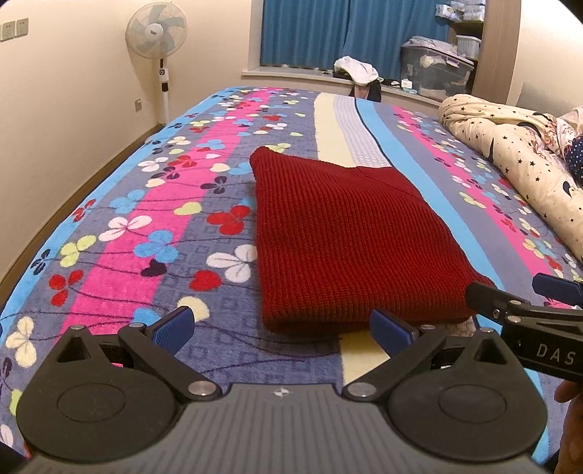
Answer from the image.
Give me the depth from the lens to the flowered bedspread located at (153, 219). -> 38.5cm
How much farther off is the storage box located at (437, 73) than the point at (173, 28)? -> 38.3cm
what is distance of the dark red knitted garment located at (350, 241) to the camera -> 28.0cm
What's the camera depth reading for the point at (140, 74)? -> 151.1cm
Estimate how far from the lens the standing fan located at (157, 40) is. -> 126.4cm
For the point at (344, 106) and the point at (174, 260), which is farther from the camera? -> The point at (344, 106)
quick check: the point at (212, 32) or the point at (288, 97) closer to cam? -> The point at (288, 97)
